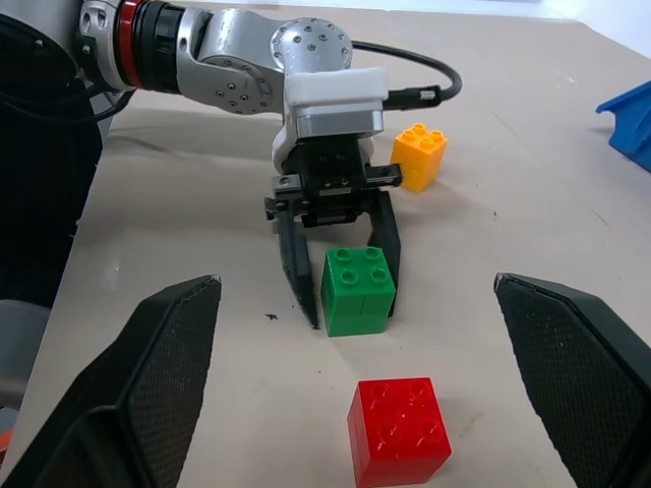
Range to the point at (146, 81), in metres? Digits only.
0.261
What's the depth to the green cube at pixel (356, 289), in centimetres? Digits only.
19.6
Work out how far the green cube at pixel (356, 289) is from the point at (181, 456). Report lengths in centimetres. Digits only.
13.1
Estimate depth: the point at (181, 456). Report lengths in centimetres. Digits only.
7.4
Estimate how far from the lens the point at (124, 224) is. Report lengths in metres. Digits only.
0.259
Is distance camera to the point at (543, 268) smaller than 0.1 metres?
no
